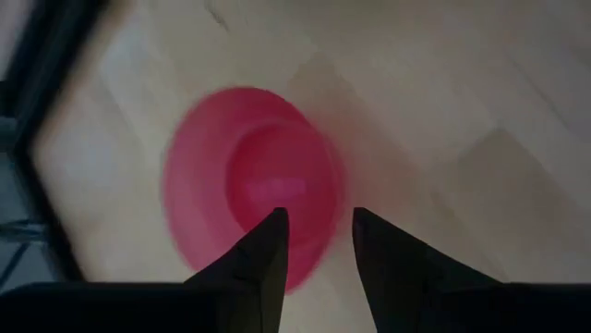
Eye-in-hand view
| the pink bowl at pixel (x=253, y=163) axial distance ahead of gripper | 11.0cm |
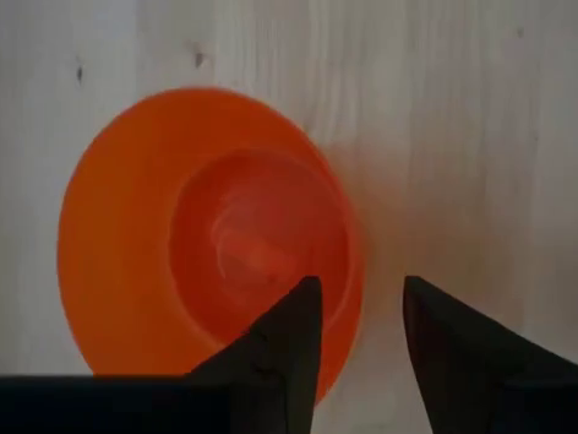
| the orange bowl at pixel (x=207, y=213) axial distance ahead of gripper | 6.3cm |
